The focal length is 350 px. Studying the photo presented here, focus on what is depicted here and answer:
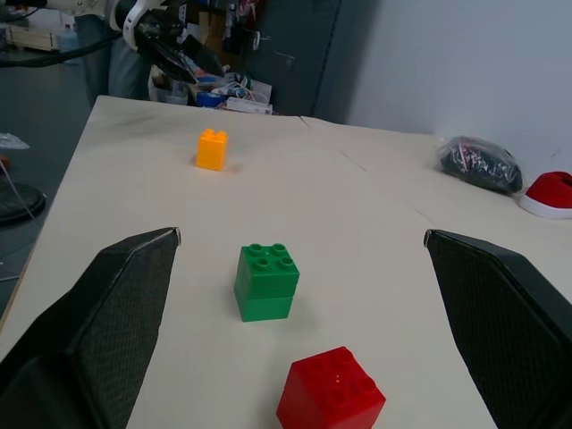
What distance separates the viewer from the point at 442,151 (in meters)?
0.64

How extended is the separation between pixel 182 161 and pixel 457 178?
483 mm

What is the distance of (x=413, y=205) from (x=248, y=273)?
0.32 m

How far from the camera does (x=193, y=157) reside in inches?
17.27

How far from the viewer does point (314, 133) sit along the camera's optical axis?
2.235 feet

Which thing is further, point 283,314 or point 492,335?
point 283,314

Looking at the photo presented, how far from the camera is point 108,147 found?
412mm

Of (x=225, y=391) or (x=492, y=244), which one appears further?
(x=225, y=391)

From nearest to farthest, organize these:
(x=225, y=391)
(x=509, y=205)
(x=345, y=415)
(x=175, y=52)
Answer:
(x=345, y=415)
(x=225, y=391)
(x=175, y=52)
(x=509, y=205)

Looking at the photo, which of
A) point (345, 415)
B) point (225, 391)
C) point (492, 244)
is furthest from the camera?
point (225, 391)

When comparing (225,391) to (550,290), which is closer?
(550,290)

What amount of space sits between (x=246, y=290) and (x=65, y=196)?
0.20 m

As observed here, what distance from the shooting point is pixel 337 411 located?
137 mm

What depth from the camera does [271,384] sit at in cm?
18.5

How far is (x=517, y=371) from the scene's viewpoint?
0.06 m

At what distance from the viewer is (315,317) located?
23.7 cm

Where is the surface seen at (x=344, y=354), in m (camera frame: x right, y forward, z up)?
(0.029, 0.163, -0.066)

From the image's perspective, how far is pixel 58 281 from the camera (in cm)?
21.8

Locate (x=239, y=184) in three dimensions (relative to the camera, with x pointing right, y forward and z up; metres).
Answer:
(-0.047, 0.402, 0.033)

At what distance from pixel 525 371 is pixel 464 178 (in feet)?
2.08

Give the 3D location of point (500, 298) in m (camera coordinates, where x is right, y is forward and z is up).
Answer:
(0.044, 0.069, -0.017)

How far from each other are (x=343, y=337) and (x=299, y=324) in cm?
2.9

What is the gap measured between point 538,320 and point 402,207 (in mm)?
401
